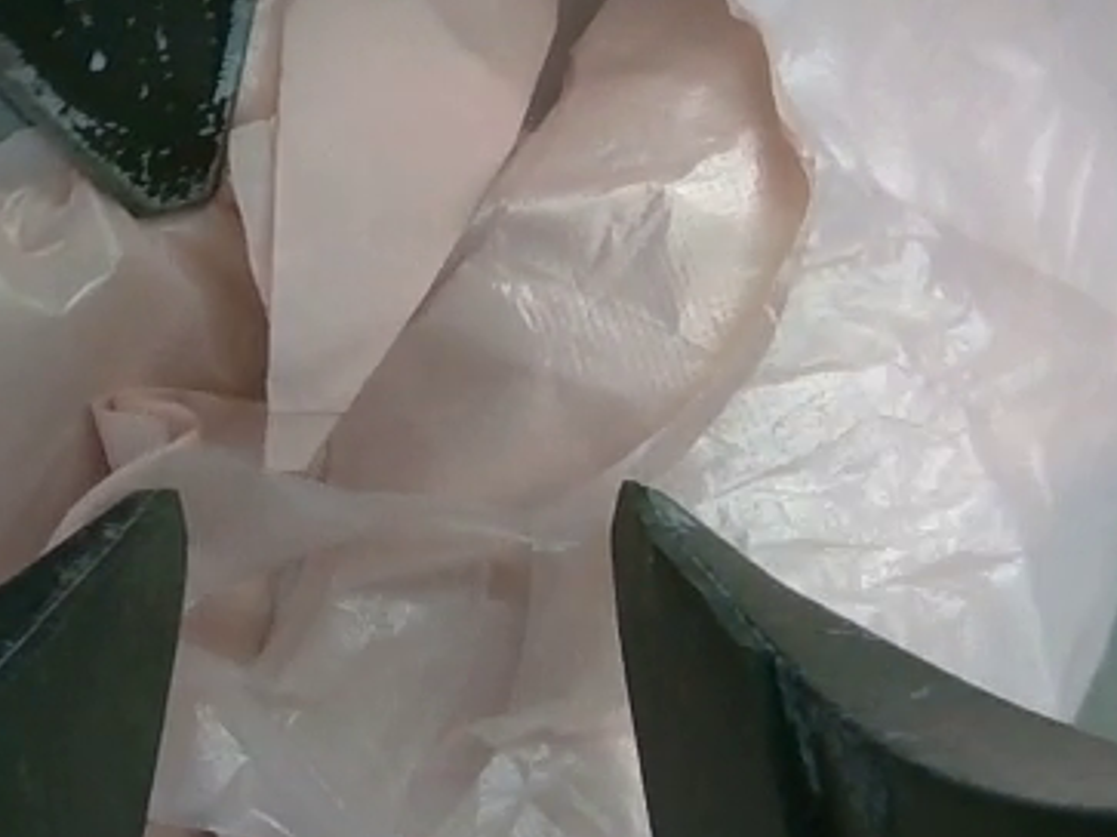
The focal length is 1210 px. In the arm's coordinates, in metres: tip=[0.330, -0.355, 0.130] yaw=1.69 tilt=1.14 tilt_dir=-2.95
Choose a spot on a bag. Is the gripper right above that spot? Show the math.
Bag: pixel (823, 198)
Spot straight below the gripper: (397, 527)
Offset right in the picture ≈ 0.056 m
Offset up in the picture ≈ 0.043 m
Picture right, in the arm's axes = (cos(yaw), sin(yaw)) = (cos(1.69), sin(1.69)) = (-0.119, 0.993)
Picture up, in the arm's axes = (-sin(yaw), cos(yaw)) = (-0.993, -0.119)
Move = offset right × picture right + offset up × picture up = 0.056 × (-0.119, 0.993) + 0.043 × (-0.993, -0.119) = (-0.049, 0.050) m
Goal = tip + move = (0.330, -0.355) + (-0.049, 0.050) = (0.281, -0.305) m
Distance to move = √((-0.049)² + 0.050²) = 0.070 m
Lined up (within 0.02 m)? 0.070 ≥ 0.02, so no
